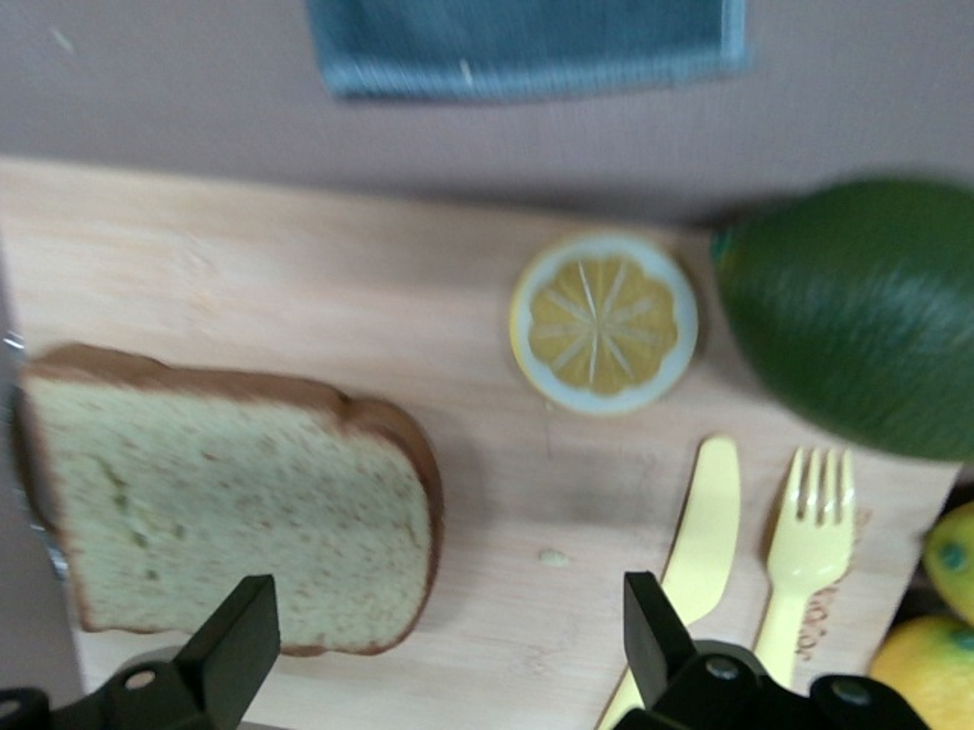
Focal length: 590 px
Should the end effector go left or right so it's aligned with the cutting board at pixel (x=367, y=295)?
left
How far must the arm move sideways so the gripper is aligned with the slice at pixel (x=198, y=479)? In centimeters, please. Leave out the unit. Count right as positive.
-9.1
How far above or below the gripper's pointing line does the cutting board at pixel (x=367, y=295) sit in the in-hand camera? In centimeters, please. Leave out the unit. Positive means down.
-7.9
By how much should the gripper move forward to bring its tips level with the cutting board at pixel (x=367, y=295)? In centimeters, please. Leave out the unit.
3.8
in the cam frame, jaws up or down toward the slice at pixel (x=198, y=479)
up
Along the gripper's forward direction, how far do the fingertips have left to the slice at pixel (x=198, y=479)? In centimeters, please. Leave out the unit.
4.4
